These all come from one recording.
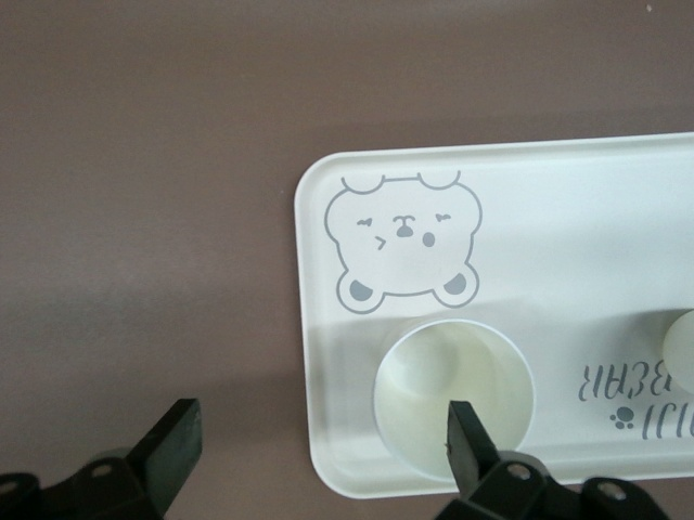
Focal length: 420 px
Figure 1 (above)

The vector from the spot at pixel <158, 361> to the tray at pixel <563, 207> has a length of 28.9 centimeters.
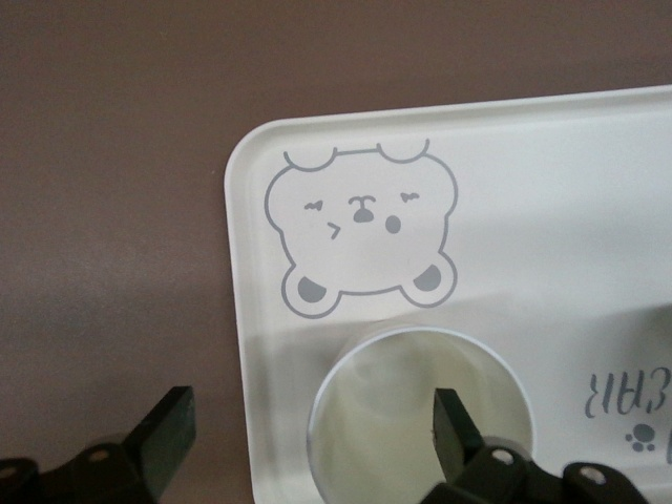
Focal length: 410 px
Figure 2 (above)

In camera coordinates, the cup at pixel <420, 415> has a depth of 21.6 centimeters.
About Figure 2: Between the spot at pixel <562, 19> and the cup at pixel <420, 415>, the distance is 23.0 centimeters.
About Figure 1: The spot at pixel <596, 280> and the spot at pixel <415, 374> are 13.6 centimeters apart.
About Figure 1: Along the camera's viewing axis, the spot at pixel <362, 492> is 26.9 centimeters out.
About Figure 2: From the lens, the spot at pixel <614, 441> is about 21.9 centimeters away.
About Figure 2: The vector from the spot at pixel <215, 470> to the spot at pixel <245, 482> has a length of 1.7 centimeters.
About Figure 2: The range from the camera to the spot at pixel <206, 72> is 22.2 centimeters.
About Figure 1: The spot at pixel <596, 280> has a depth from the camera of 27.8 centimeters.
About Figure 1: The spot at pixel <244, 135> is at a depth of 27.9 centimeters.
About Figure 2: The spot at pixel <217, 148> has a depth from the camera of 22.2 centimeters.
